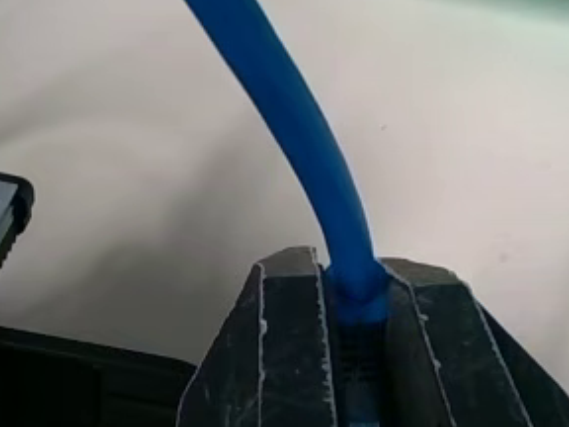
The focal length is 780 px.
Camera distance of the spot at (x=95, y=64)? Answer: Roughly 22.5 cm.
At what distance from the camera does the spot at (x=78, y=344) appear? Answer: Roughly 13.5 cm.
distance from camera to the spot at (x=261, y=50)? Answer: Roughly 8.2 cm.
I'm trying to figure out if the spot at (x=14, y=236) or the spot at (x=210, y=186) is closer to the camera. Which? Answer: The spot at (x=14, y=236).
